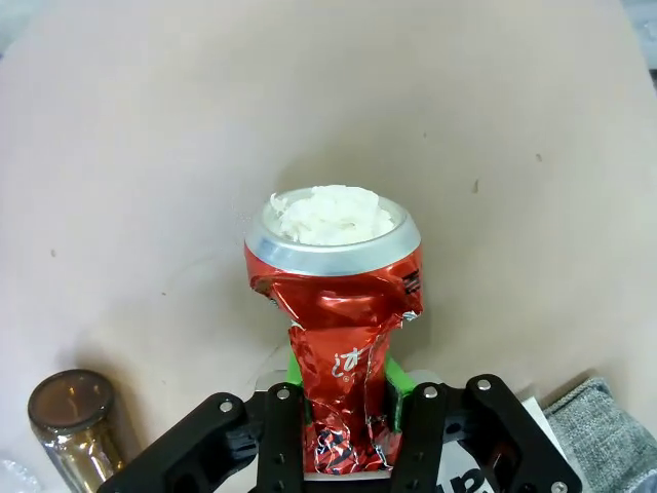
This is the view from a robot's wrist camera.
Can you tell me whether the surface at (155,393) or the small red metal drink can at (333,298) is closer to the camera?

the small red metal drink can at (333,298)

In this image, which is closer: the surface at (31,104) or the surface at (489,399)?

the surface at (489,399)

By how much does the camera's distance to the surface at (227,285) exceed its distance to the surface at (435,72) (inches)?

around 1.1 inches

